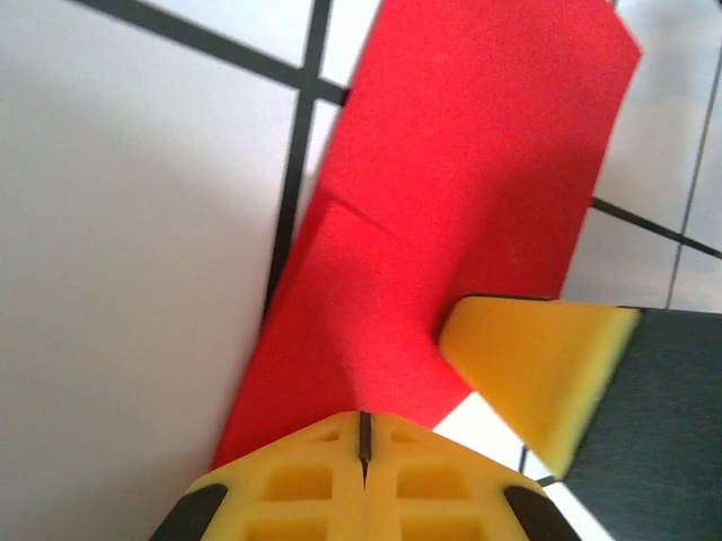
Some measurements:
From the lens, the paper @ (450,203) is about 10.8 cm away.
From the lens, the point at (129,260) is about 6.8 cm away.
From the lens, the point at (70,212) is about 6.3 cm away.
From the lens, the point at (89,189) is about 6.3 cm away.
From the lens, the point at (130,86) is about 6.4 cm away.
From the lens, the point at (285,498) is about 7.4 cm away.
